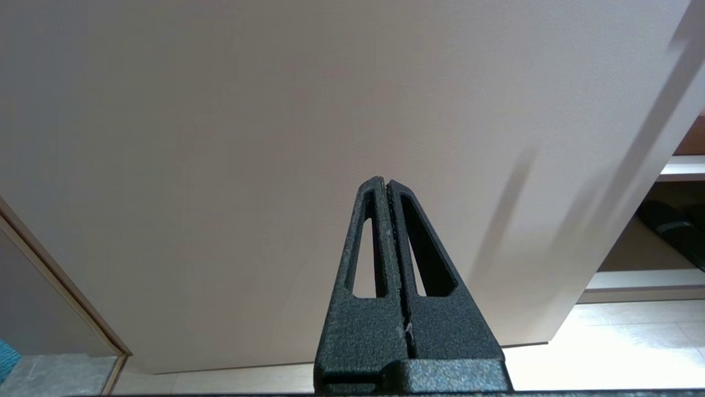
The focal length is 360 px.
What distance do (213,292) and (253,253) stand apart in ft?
0.429

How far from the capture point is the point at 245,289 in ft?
2.121

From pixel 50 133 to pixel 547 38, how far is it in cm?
59.2

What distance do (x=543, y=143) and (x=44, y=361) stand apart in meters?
1.164

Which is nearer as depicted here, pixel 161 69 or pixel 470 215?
pixel 161 69

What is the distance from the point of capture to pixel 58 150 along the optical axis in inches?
17.76

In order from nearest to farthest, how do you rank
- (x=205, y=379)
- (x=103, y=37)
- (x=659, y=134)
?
(x=103, y=37) → (x=659, y=134) → (x=205, y=379)

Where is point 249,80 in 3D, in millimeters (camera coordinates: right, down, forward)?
(-113, -138, 409)

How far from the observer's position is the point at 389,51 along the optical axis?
397 millimetres

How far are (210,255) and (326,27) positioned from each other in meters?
0.396

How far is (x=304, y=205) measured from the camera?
53.0 centimetres

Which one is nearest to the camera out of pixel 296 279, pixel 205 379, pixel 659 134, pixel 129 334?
pixel 659 134

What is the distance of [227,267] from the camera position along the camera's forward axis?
60.9 cm

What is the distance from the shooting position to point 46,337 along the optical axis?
82.2 cm

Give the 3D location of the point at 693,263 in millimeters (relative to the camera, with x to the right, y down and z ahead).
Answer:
(913, 163, 945)

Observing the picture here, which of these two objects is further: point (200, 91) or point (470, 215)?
point (470, 215)

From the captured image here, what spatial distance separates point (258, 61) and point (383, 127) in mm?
166

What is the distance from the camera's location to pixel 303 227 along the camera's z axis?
558 millimetres

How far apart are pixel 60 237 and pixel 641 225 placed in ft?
4.615

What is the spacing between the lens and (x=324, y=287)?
65.6 centimetres

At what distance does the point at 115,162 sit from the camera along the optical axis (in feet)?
1.533

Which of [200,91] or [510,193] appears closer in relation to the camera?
[200,91]

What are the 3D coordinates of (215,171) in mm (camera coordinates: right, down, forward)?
(-180, -41, 483)
